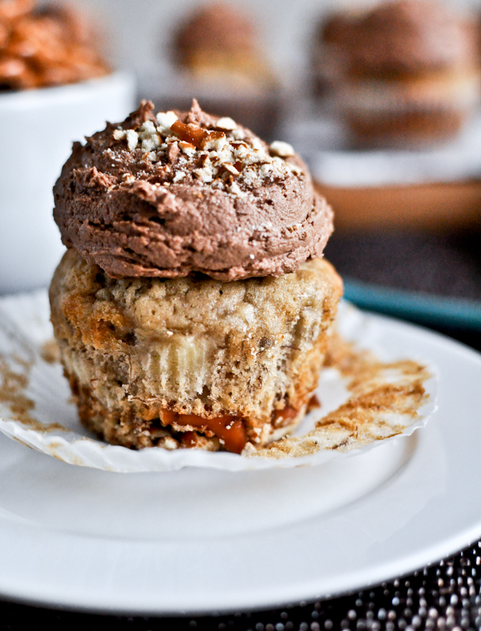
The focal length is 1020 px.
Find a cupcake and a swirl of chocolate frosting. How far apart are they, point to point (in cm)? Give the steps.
Cupcake: at (191, 282), depth ≈ 23.5 cm
Swirl of chocolate frosting: at (188, 200), depth ≈ 22.5 cm
Gap in the image plane ≈ 1.8 cm
Depth gap = 23.5 - 22.5 = 1.0 cm
Distance = √(gap in the image plane² + depth gap²) = √(1.8² + 1.0²) = 2.1 cm
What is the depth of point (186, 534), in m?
0.217
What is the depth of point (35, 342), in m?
0.294
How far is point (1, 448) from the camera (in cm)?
24.3
